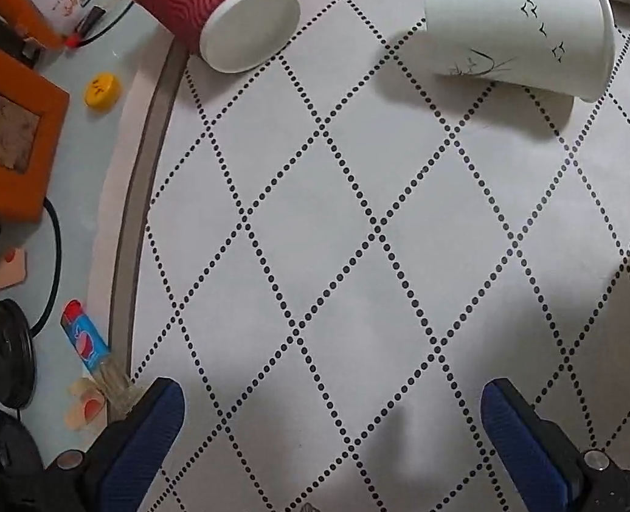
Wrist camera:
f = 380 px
Of the two, pixel [508, 76] and pixel [112, 342], the one nearest the camera is pixel [508, 76].
Given pixel [213, 297] and pixel [557, 11], the farther one from the lens is pixel [213, 297].
Relative to the camera, pixel [298, 7] sits at a depth of 173 millimetres.
The picture puts pixel [285, 25] at a depth of 183 millimetres.
